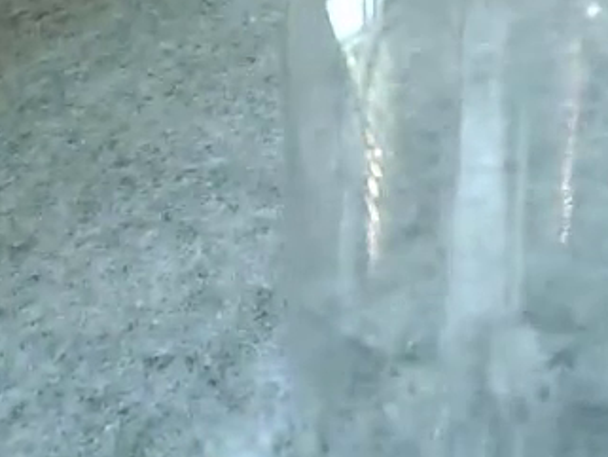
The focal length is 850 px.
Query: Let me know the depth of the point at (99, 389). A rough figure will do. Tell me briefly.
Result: It's 0.24 m away.
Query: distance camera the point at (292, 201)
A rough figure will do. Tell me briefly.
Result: Close to 0.27 m.
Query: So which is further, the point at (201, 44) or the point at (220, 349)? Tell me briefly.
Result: My answer is the point at (201, 44).
